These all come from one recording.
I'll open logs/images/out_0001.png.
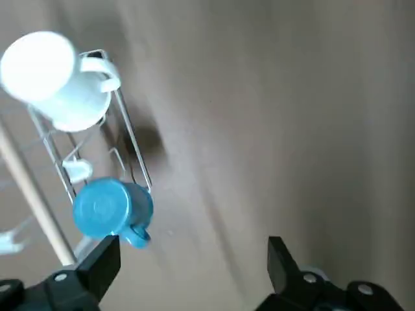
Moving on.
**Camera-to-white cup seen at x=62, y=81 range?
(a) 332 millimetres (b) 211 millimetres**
b

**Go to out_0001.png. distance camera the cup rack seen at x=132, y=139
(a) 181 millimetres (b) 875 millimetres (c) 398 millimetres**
c

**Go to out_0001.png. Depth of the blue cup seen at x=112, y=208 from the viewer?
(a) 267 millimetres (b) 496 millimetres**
a

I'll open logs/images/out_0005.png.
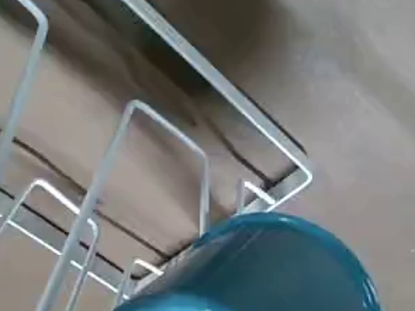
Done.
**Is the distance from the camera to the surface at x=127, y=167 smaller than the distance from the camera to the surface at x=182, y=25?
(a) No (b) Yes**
a

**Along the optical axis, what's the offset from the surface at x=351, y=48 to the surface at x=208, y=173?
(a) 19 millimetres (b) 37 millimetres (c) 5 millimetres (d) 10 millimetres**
b

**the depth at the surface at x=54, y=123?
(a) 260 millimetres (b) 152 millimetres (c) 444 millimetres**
a

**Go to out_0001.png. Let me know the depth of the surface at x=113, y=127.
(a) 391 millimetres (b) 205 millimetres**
a

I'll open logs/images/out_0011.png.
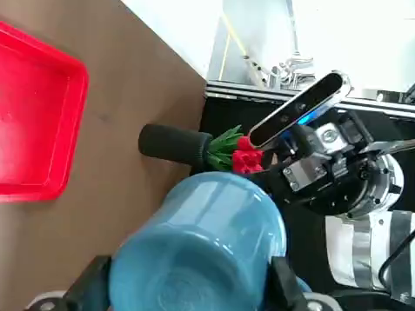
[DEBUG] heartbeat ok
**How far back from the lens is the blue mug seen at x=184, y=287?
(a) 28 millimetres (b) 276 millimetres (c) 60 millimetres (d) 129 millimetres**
d

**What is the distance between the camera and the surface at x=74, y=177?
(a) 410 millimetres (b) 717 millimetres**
b

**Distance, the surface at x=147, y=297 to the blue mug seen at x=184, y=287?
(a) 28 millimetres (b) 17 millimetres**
b

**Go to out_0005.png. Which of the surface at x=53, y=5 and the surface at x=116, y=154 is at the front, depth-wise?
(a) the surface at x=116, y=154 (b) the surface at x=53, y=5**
b

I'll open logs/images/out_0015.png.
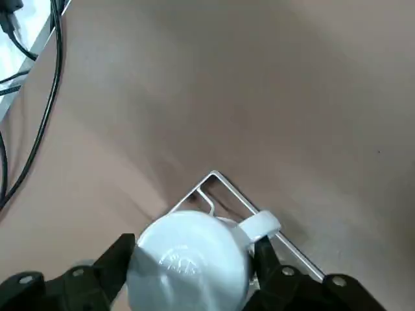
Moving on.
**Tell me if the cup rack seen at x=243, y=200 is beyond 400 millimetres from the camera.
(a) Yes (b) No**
b

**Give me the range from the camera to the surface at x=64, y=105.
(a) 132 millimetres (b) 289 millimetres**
b

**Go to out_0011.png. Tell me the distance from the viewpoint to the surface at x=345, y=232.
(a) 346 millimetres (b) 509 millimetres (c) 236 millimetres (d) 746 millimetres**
a

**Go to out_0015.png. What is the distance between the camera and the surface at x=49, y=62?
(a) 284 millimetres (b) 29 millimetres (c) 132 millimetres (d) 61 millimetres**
a

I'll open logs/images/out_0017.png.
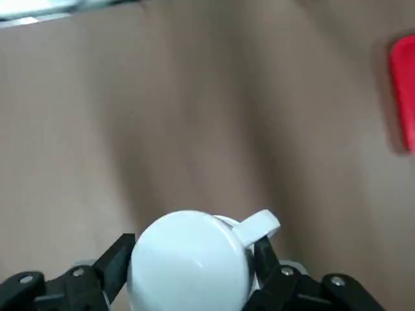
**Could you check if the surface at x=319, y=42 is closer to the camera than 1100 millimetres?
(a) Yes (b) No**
a

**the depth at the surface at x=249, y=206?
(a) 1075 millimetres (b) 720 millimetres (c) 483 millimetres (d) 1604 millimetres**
c

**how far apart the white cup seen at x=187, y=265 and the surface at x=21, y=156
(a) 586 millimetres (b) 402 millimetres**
b

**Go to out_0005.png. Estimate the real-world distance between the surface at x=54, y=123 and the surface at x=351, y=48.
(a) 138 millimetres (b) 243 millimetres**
a

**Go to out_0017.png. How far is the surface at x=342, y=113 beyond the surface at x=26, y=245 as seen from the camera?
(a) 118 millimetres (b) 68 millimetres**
a

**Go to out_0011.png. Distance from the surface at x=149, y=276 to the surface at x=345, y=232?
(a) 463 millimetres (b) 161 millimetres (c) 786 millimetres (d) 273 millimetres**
d

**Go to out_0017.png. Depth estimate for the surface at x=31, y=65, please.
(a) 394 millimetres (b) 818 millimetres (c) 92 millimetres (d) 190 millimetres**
a

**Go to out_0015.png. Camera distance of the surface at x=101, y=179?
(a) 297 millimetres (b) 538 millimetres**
a

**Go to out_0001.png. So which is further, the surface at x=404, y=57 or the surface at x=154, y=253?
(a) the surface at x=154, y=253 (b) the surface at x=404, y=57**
a

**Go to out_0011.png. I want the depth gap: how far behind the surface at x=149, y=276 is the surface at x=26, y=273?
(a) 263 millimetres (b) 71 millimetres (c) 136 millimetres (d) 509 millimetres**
d

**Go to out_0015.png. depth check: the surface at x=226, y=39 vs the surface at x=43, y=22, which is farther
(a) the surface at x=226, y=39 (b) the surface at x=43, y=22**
b

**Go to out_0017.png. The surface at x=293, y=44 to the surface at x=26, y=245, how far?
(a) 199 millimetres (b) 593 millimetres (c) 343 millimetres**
b

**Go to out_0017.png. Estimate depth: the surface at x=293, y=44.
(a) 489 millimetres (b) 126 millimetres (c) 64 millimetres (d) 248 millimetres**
a

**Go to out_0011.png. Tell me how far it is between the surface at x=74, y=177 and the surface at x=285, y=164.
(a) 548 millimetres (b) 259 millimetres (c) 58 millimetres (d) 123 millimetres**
a

